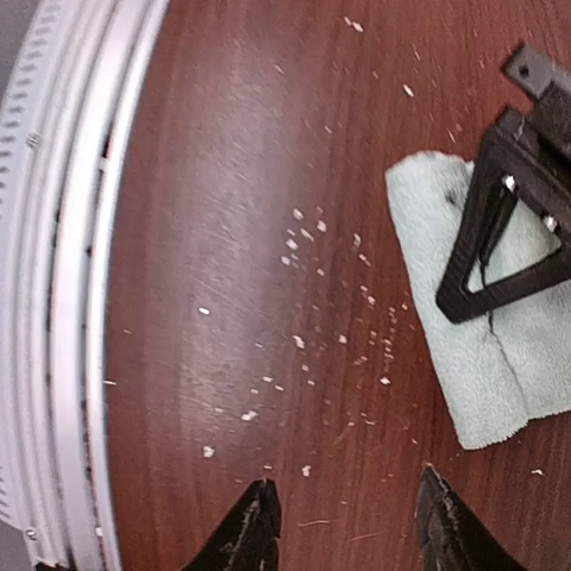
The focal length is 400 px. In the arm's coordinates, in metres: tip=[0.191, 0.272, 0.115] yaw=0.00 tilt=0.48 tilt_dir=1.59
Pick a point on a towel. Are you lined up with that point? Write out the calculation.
Towel: at (556, 347)
Spot straight below the gripper: (352, 408)
Offset right in the picture ≈ 0.097 m
Offset up in the picture ≈ 0.027 m
Picture right, in the arm's axes = (cos(yaw), sin(yaw)) = (cos(0.00), sin(0.00)) = (1.000, 0.000)
Picture up, in the arm's axes = (-sin(yaw), cos(yaw)) = (0.000, 1.000)
Move = offset right · picture right + offset up · picture up = 0.097 · (1.000, 0.000) + 0.027 · (0.000, 1.000) = (0.097, 0.027) m
Target = tip + move = (0.191, 0.272) + (0.097, 0.027) = (0.288, 0.299) m
Length of the move = √(0.097² + 0.027²) = 0.101 m
Lined up (within 0.02 m)? 0.101 ≥ 0.02, so no
